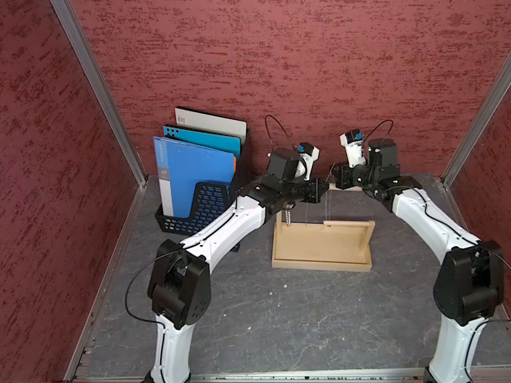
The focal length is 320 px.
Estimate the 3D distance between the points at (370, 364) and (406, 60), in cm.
83.8
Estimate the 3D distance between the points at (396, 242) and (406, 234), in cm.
5.7
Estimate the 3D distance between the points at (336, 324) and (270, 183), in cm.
45.2
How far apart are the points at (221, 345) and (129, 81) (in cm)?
81.1
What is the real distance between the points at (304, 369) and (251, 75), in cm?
82.5
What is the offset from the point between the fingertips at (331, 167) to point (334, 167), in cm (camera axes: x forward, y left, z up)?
-2.0, -0.4, -0.1
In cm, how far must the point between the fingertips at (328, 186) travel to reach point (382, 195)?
19.9
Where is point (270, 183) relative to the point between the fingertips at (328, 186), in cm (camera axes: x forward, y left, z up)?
-16.4, 15.0, -0.4
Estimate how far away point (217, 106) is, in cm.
102.6
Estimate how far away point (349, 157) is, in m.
0.817
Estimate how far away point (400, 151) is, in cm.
119.0
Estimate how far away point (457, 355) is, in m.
0.593
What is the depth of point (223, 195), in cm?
86.9
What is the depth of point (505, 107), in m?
0.965
